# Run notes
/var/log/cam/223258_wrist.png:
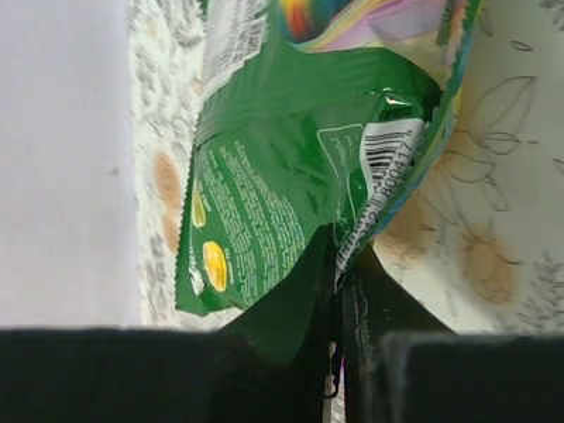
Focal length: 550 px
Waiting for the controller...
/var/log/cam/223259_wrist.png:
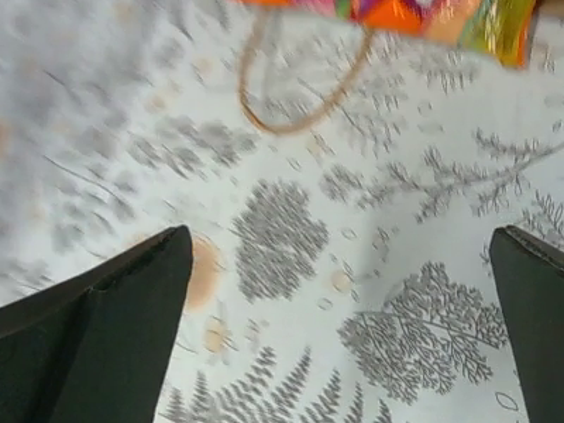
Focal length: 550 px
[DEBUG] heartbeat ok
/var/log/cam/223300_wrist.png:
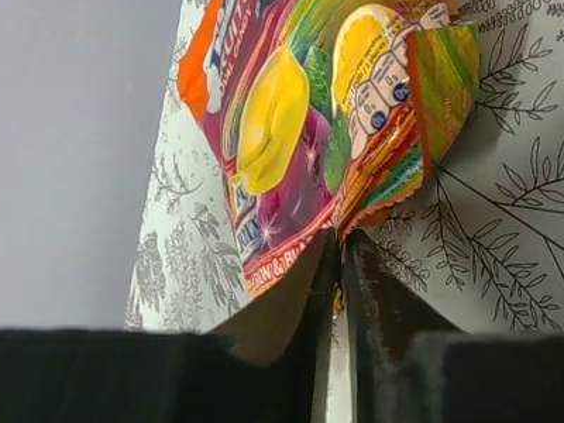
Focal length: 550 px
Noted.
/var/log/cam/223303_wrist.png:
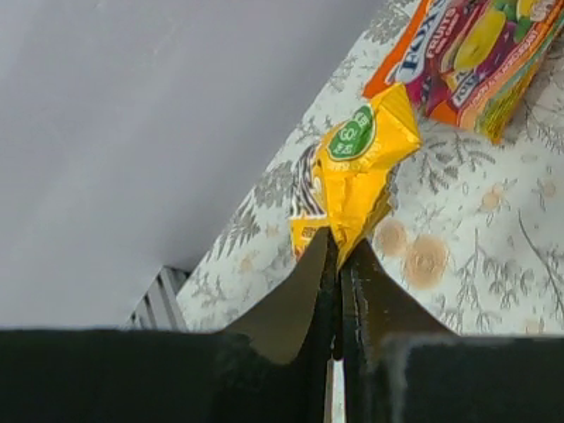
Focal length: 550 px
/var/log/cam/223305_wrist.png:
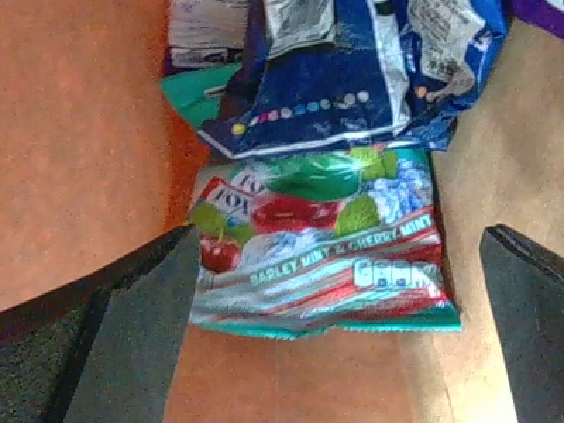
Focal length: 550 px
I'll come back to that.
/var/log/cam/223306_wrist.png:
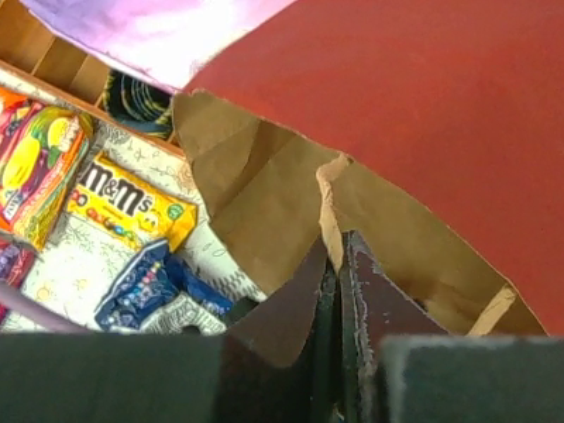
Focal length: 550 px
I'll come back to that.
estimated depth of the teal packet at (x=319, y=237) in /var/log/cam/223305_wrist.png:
265 mm
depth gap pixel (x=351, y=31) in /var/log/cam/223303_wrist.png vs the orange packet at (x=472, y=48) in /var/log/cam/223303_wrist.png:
204 mm
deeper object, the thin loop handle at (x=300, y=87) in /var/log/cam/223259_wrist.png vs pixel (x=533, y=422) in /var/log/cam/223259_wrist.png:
the thin loop handle at (x=300, y=87) in /var/log/cam/223259_wrist.png
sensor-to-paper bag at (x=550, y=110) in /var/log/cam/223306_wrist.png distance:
245 mm
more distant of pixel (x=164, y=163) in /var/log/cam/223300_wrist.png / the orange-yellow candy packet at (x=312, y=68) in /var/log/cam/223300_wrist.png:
pixel (x=164, y=163) in /var/log/cam/223300_wrist.png
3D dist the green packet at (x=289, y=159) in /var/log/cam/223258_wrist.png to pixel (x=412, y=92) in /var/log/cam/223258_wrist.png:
44 mm
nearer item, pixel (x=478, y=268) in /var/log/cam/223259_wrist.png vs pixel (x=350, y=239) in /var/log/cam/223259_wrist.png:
pixel (x=478, y=268) in /var/log/cam/223259_wrist.png
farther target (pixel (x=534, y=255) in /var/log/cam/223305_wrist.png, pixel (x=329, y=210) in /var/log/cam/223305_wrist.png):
pixel (x=329, y=210) in /var/log/cam/223305_wrist.png
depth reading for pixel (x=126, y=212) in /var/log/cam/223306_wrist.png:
505 mm
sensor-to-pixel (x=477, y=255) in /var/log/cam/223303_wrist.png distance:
365 mm
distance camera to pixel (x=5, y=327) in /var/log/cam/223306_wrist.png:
545 mm
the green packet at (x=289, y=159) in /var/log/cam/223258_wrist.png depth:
150 mm
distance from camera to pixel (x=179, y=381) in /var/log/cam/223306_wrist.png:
34 mm
